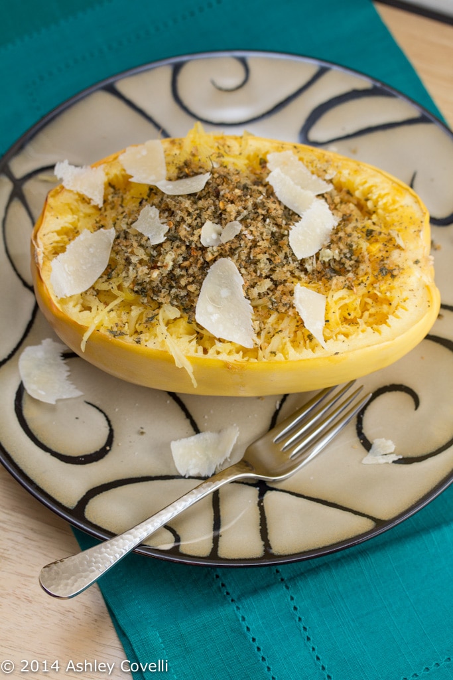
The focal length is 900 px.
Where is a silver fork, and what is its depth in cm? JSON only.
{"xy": [254, 465], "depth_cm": 45.8}
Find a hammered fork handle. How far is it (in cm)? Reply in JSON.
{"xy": [123, 544], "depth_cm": 42.1}
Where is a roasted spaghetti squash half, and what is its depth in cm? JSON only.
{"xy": [235, 264], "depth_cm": 44.5}
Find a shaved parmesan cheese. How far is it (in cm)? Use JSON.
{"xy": [225, 305], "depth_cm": 43.5}
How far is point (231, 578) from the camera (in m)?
0.455
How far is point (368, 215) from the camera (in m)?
0.482
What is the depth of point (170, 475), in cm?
46.4
